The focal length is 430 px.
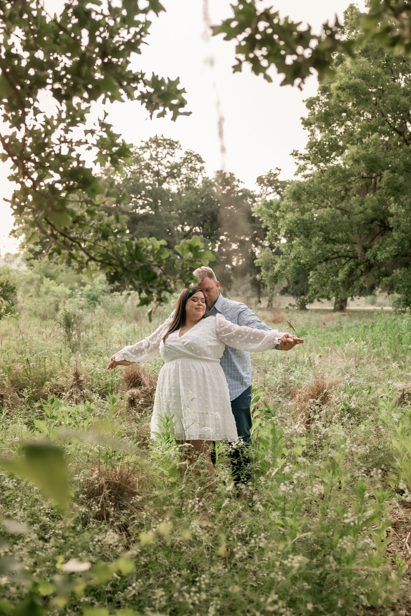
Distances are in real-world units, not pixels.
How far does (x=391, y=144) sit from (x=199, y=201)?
74.6 feet

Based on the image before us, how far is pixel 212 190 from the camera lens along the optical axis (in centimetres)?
3872

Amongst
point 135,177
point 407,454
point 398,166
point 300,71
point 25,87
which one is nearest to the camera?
point 300,71

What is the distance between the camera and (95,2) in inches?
69.1

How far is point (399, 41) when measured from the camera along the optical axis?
47.0 inches

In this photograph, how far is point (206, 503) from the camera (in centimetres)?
271

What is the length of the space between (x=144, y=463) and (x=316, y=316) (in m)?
17.9

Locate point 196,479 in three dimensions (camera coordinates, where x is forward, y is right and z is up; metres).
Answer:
(2.97, -0.06, -1.19)

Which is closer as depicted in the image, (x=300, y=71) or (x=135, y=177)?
(x=300, y=71)

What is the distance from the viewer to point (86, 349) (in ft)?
26.6

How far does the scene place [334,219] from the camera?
674 inches

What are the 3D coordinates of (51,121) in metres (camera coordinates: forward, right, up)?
(2.19, -0.78, 0.95)

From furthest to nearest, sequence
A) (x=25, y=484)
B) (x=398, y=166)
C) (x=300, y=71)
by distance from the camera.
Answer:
(x=398, y=166) → (x=25, y=484) → (x=300, y=71)

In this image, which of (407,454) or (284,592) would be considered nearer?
(284,592)

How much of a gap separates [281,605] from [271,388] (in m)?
4.33

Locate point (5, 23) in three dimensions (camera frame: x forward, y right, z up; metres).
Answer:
(1.79, -0.83, 1.19)

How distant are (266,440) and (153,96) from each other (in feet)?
8.25

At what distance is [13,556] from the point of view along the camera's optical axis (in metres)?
2.04

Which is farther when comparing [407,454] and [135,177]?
[135,177]

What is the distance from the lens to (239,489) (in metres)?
3.29

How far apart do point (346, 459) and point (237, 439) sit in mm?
1247

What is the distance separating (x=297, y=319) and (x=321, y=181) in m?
6.06

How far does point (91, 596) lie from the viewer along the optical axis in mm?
2074
